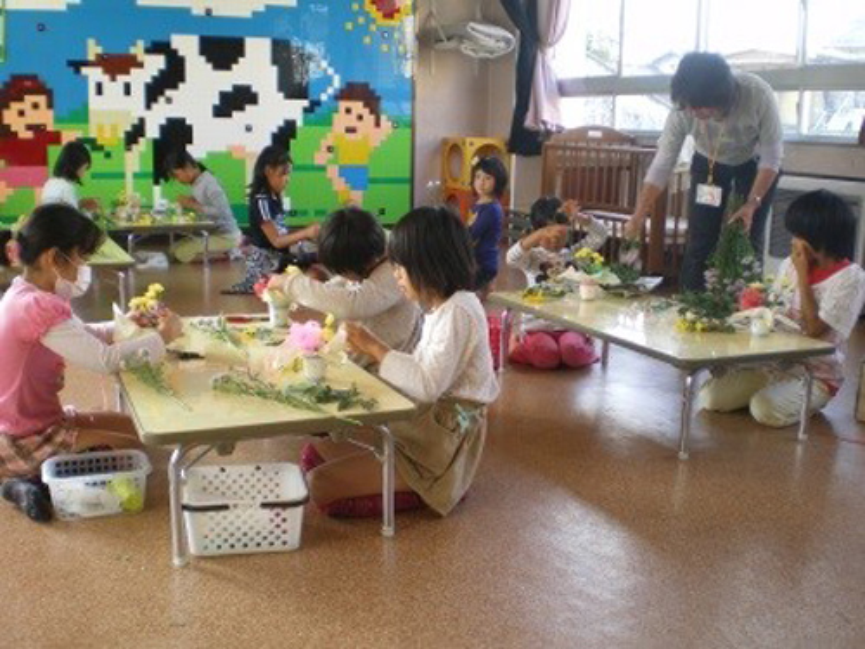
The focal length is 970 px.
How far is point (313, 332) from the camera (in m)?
2.819
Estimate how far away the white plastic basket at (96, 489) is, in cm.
283.8
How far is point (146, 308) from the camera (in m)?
3.059
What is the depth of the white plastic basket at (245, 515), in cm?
262.7
